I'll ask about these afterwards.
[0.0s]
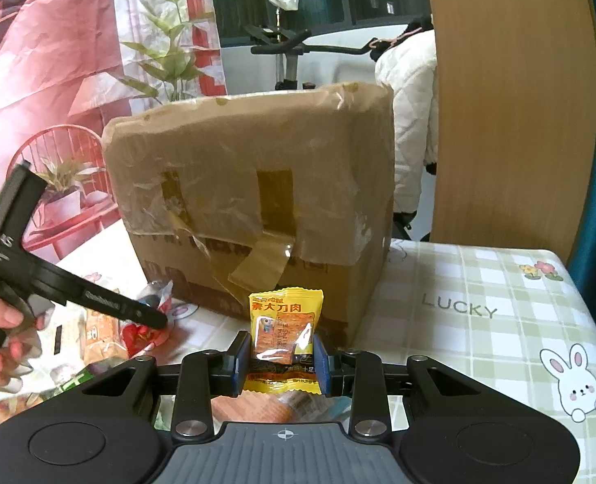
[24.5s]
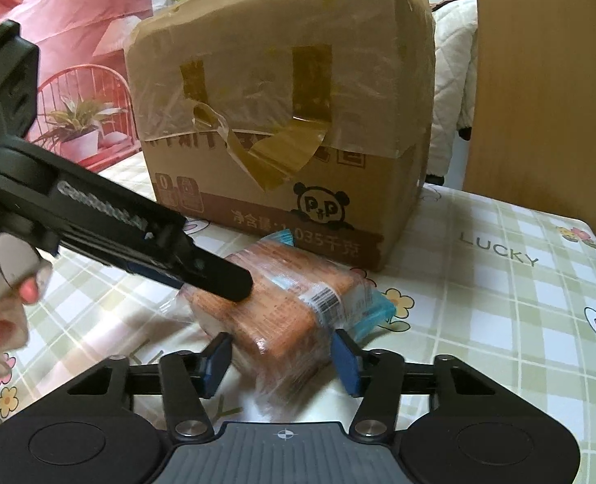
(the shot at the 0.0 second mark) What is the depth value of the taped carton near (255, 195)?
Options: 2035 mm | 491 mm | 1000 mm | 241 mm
241 mm
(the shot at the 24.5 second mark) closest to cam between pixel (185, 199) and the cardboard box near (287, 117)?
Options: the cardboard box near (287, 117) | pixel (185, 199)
the cardboard box near (287, 117)
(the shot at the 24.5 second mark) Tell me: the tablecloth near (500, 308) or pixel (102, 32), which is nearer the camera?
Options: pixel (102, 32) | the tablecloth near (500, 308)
the tablecloth near (500, 308)
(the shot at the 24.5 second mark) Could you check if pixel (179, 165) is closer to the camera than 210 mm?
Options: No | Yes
No
